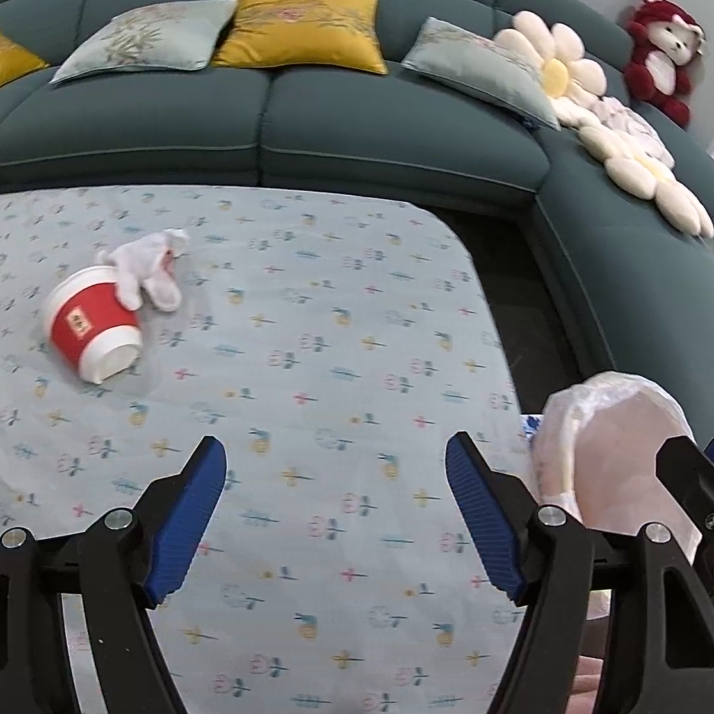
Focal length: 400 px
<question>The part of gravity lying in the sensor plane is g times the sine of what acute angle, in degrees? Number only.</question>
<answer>34</answer>
